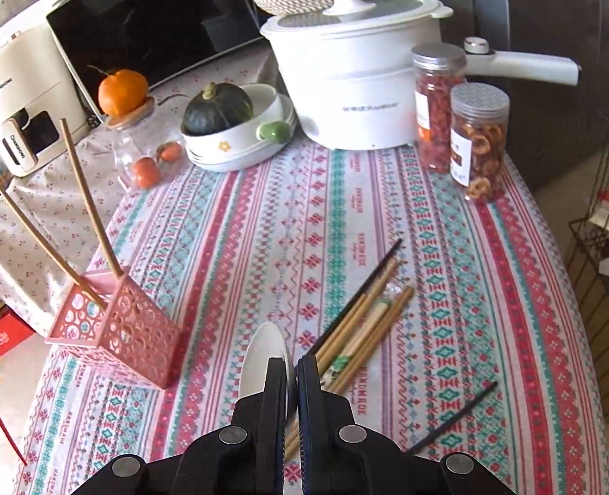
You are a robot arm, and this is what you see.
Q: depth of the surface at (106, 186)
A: roughly 65.3 centimetres
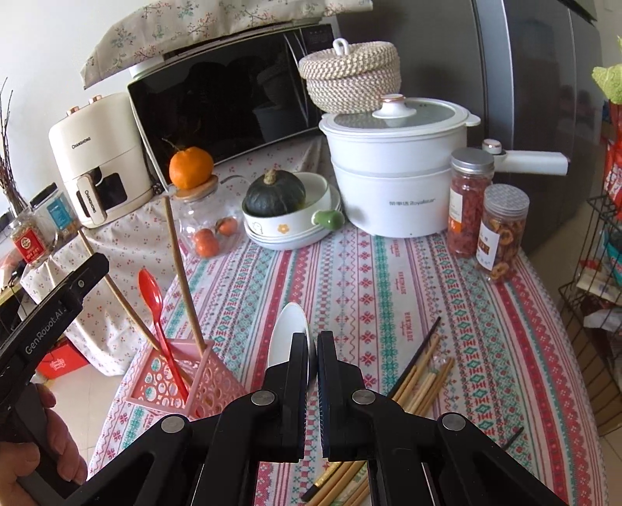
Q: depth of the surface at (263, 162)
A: roughly 65.0 centimetres
